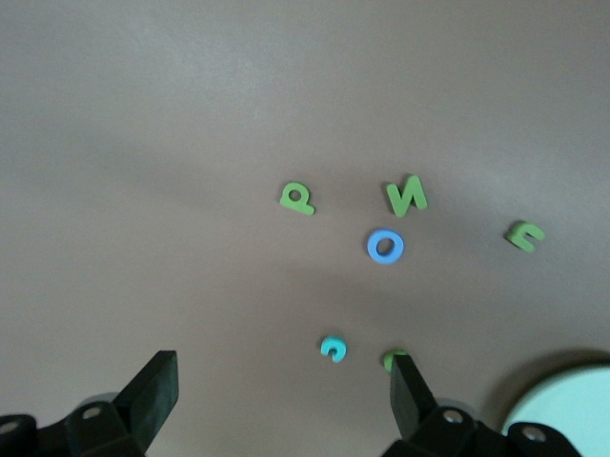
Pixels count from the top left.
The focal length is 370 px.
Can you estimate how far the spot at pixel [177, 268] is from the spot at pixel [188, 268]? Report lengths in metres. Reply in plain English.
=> Somewhere around 0.011 m.
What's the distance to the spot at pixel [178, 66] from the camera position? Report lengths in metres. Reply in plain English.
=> Roughly 0.316 m.
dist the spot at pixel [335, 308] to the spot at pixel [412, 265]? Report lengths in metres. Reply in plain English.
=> About 0.087 m, straight-line.
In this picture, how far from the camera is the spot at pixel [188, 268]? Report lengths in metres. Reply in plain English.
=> The camera is 0.365 m from the spot at pixel [188, 268].
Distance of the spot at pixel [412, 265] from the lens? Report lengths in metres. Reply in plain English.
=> The depth is 0.355 m.
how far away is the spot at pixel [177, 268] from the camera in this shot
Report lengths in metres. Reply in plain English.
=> Estimated at 0.365 m.
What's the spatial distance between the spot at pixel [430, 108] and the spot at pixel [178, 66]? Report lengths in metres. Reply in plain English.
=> 0.220 m
